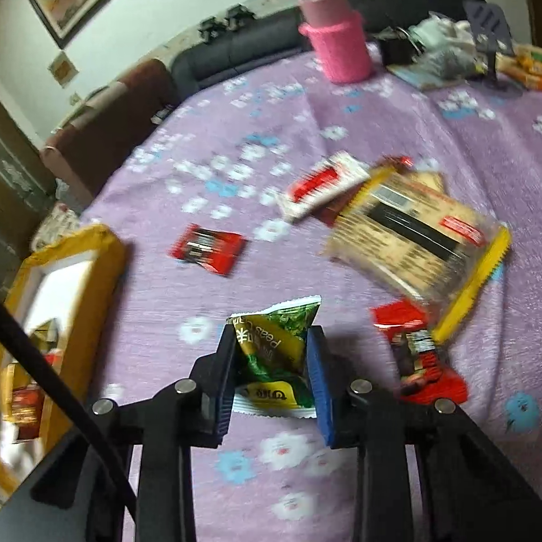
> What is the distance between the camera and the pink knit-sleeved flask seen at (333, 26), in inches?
10.5
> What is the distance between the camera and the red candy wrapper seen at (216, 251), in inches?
8.4
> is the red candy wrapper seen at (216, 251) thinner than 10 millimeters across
No.
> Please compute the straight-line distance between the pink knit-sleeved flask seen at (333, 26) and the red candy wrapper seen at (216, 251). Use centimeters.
32.6
